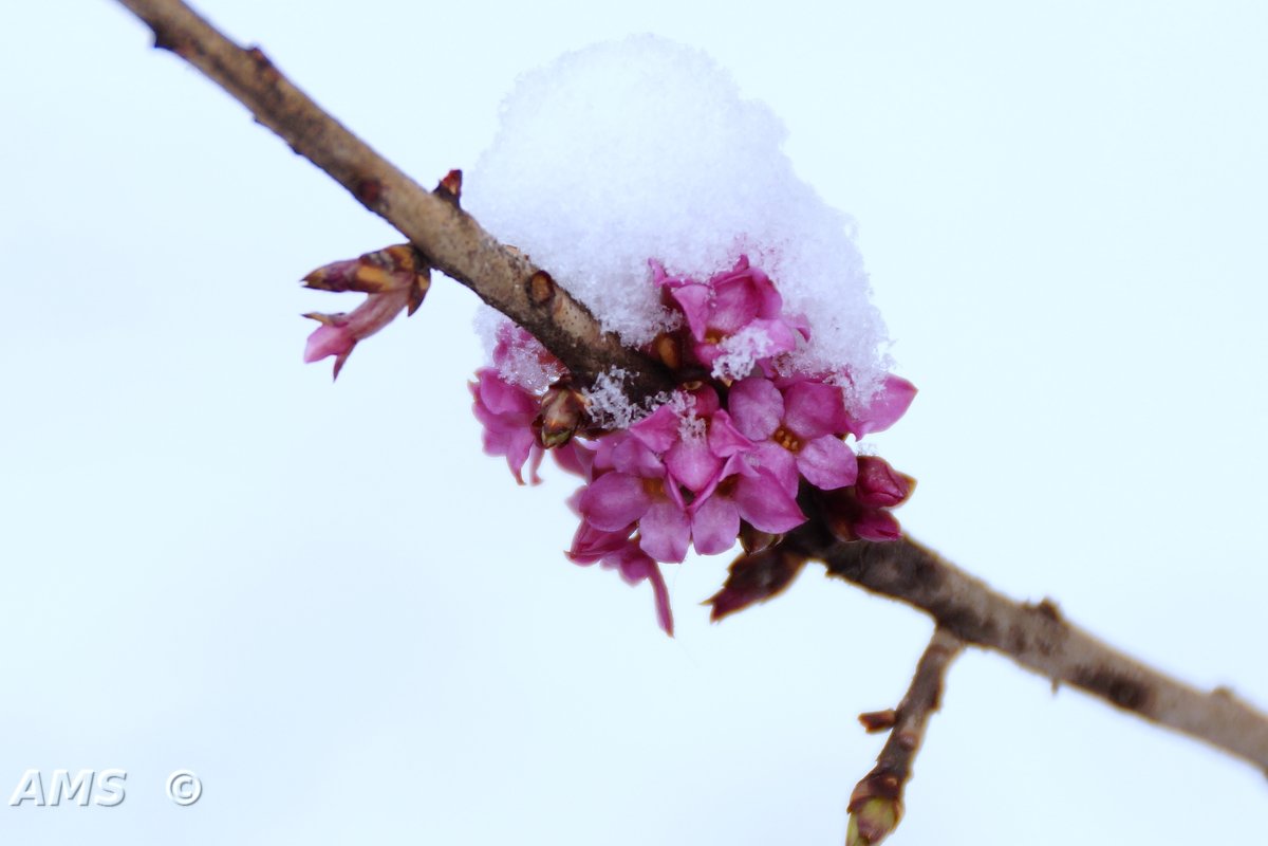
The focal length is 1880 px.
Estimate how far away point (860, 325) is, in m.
0.179
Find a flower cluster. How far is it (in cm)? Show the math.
Position in the image: (703, 435)
Endpoints: (486, 427), (912, 481)
Size in the image = sqrt((912 - 486)^2 + (481 - 427)^2) = 429 px
Physical size ≈ 4.0 cm
Distance from the camera = focal length * physical size / size in the image = 1880 * 4.0 / 429 = 17.5 cm
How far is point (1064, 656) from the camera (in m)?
0.216
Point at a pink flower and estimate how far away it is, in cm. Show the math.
Position in the image: (731, 317)
Endpoints: (652, 268), (787, 351)
Size in the image = sqrt((787 - 652)^2 + (351 - 268)^2) = 158 px
Physical size ≈ 1.4 cm
Distance from the camera = focal length * physical size / size in the image = 1880 * 1.4 / 158 = 16.7 cm
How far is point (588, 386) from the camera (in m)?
0.174
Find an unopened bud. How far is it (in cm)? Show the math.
Position in the image: (376, 274)
Endpoints: (304, 277), (430, 272)
Size in the image = sqrt((430 - 304)^2 + (277 - 272)^2) = 126 px
Physical size ≈ 1.0 cm
Distance from the camera = focal length * physical size / size in the image = 1880 * 1.0 / 126 = 14.9 cm
